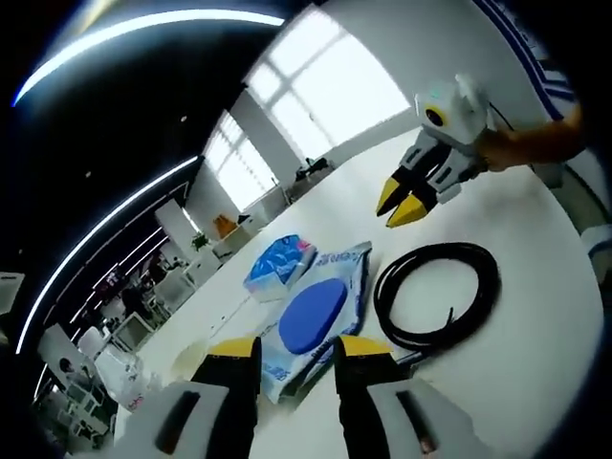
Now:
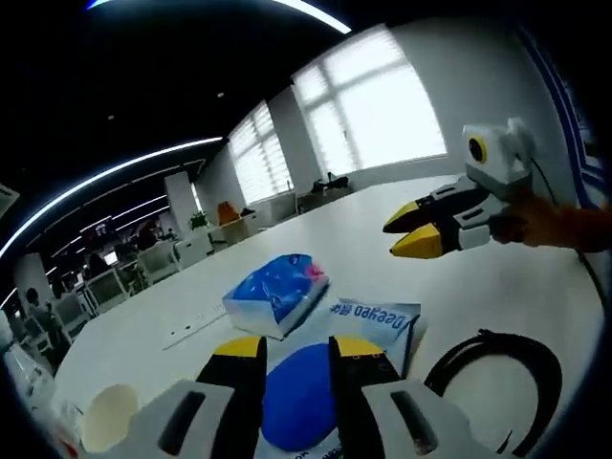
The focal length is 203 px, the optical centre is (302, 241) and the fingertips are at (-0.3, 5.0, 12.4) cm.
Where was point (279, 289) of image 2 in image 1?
[280, 261]
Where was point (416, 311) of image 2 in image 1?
[368, 246]
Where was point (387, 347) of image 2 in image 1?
[351, 274]
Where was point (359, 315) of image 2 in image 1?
[333, 261]
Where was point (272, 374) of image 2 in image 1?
[284, 314]
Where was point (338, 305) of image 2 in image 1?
[321, 260]
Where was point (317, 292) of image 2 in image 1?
[309, 258]
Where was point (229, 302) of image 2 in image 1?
[250, 283]
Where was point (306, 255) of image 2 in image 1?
[294, 235]
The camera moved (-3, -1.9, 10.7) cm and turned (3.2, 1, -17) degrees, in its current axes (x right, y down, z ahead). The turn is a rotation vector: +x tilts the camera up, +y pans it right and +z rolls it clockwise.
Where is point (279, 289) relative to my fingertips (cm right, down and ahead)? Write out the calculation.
Match in image 1: (280, 261)
Lens distortion: small
With the camera's turn undone = (280, 261) rotated by (-3.2, -1, 17) degrees = (270, 264)
Shift in y = 264 − 289 = -25 px
Pixels from centre = 264 − 241 = 23 px
Depth = (focal length × move down − pixels from centre × move ahead) ÷ shift = (203 × (-1.9) − 23 × 10.7) ÷ (-25) = (-385.7 − 246.1) ÷ (-25) = -631.8 ÷ (-25) = 25.3 cm
Right of the camera = (x − centre x) × depth ÷ focal length = (279 − 302) × 25.3 ÷ 203 = -2.9 cm
Down from the camera = (y − centre y) × depth ÷ focal length = (289 − 241) × 25.3 ÷ 203 = 6.0 cm
Offset = (right, down, depth) − fingertips = (-2.9, 6.0, 25.3) − (-0.3, 5.0, 12.4) = (-2.6, 1.0, 12.9) cm
Would the fingertips close on that exact spot? no
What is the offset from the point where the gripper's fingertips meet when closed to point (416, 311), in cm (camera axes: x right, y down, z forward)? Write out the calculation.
Match in image 1: (368, 246)
Lens distortion: too large to triangulate
Depth ≈ 16.1 cm
Right of the camera ≈ 10.7 cm
Down from the camera ≈ 6.5 cm
Offset = (right, down, depth) − fingertips = (10.7, 6.5, 16.1) − (-0.3, 5.0, 12.4) = (11.0, 1.5, 3.7) cm
Would the fingertips close on that exact spot? no
